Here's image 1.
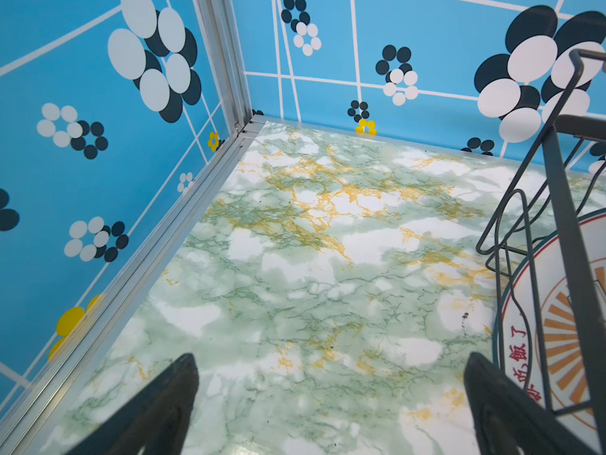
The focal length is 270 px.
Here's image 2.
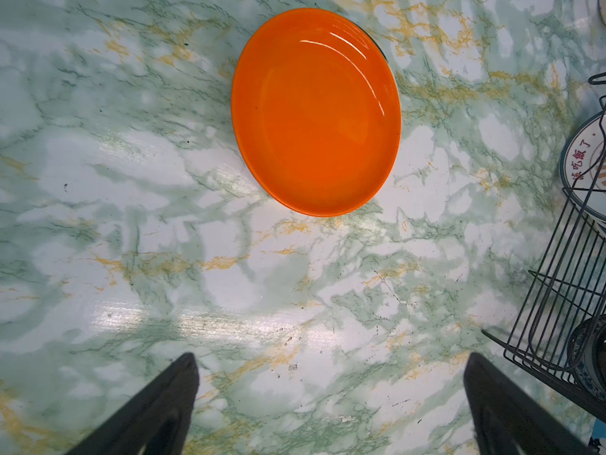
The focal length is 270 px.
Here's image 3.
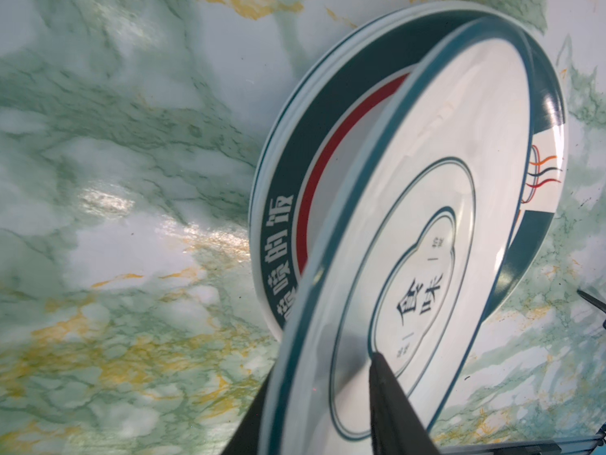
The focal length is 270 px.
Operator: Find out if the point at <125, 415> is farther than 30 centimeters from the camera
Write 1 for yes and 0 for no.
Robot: 0
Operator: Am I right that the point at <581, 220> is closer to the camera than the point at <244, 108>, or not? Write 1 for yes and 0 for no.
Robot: 0
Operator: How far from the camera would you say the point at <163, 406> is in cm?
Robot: 16.8 centimeters.
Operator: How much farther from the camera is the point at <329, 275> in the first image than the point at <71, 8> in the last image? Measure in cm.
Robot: 20.7 centimeters.
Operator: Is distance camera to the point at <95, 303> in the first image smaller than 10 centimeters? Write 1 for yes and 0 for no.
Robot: 0
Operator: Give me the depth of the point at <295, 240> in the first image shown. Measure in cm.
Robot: 32.8 centimeters.
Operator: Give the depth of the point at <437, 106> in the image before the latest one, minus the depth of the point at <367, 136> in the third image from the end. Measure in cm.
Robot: -16.3 centimeters.
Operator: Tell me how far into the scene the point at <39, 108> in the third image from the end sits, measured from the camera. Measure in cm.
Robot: 24.7 centimeters.
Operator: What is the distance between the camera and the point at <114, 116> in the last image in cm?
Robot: 10.5 centimeters.
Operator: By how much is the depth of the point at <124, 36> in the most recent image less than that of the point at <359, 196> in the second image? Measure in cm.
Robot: 15.1 centimeters.
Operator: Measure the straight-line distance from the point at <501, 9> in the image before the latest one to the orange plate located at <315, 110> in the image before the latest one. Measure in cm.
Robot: 27.1 centimeters.
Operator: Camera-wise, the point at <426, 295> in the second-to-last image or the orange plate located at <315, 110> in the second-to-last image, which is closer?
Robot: The orange plate located at <315, 110> in the second-to-last image.
